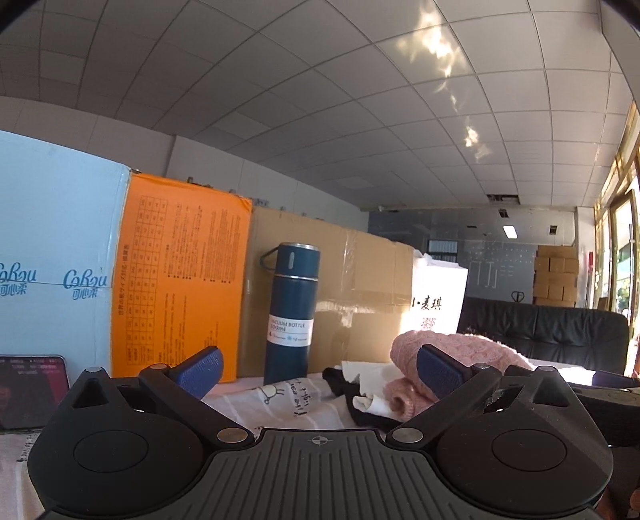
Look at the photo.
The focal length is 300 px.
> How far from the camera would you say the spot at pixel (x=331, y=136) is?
337.3 centimetres.
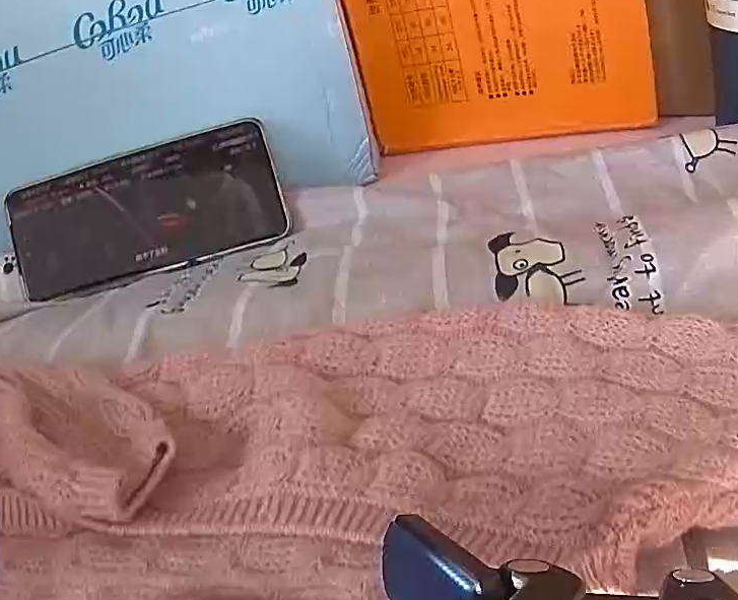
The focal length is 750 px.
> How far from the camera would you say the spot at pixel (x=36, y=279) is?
41.6 centimetres.
